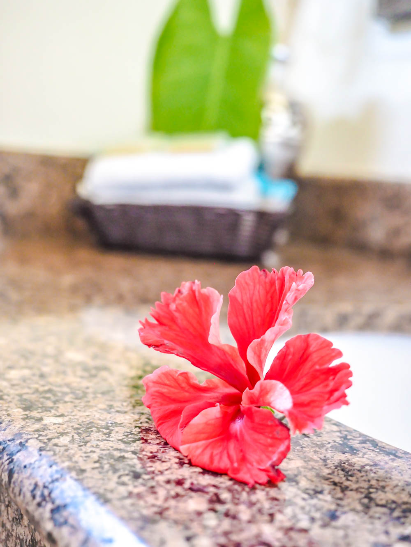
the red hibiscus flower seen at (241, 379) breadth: 0.11m
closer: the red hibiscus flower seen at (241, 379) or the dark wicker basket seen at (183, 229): the red hibiscus flower
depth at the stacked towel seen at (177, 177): 0.80m
